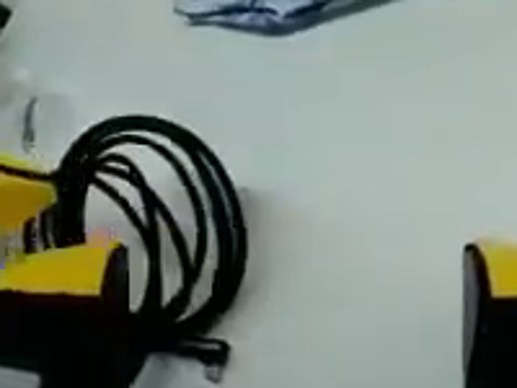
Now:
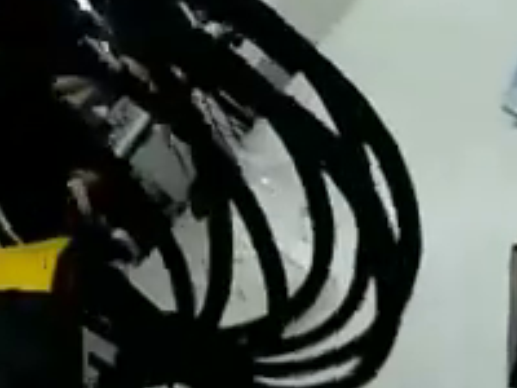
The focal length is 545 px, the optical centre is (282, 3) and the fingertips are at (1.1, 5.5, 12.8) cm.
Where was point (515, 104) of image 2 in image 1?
[184, 5]
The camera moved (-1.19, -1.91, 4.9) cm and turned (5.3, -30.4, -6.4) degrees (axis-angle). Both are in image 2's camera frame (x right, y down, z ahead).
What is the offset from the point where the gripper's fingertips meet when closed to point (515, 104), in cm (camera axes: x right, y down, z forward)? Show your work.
Same point in image 1: (184, 5)
Lens distortion: too large to triangulate
Estimated depth ≈ 28.5 cm
Right of the camera ≈ 13.2 cm
Down from the camera ≈ 5.8 cm
From the fingertips = (right, down, depth) - fingertips = (13.2, 5.8, 28.5) - (1.1, 5.5, 12.8) = (12.1, 0.3, 15.7) cm
Between the fingers? no
